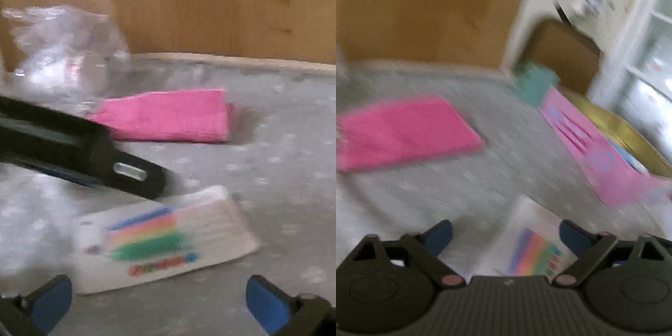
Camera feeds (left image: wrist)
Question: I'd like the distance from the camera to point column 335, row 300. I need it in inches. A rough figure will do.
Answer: 5

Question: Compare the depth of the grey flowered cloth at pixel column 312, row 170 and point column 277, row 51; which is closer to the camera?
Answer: grey flowered cloth at pixel column 312, row 170

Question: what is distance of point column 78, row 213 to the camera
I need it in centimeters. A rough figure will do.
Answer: 20

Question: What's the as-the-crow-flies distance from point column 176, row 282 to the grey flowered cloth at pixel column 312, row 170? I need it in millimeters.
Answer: 149

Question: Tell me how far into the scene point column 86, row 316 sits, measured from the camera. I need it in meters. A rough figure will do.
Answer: 0.13

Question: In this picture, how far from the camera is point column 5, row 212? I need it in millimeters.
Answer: 202

